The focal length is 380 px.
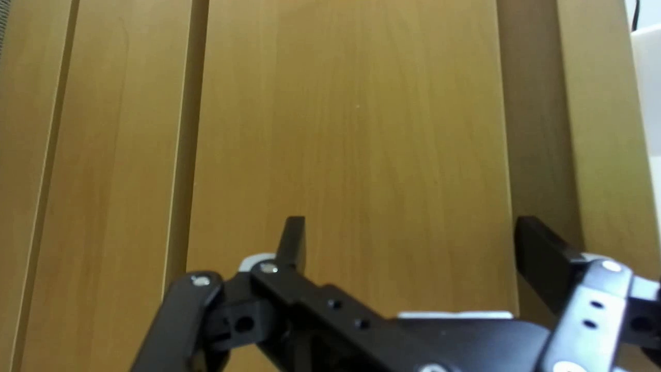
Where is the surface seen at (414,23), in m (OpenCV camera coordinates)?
(0.042, -0.083, 0.193)

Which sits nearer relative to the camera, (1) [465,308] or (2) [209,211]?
(1) [465,308]

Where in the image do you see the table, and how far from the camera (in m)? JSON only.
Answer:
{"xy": [604, 129], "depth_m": 0.140}

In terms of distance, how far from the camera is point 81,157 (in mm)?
360

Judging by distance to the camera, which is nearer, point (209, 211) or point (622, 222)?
point (622, 222)

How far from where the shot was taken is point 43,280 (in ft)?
1.181

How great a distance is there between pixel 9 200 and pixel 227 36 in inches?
14.15

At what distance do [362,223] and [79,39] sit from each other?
1.325 ft

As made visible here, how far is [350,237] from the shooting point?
0.192m

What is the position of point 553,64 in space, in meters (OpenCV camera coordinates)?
(0.091, -0.051, 0.156)

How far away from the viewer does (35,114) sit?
17.28 inches

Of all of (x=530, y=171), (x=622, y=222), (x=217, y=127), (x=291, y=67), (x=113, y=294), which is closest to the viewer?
(x=622, y=222)

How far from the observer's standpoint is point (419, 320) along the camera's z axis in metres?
0.095

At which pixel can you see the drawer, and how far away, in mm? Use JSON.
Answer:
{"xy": [356, 135], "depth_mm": 201}

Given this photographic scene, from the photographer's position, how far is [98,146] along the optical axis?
0.347m

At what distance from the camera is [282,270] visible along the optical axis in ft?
0.373

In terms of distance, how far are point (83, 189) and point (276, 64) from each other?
9.26 inches

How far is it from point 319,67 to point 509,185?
0.125 m

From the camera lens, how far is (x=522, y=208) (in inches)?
6.08
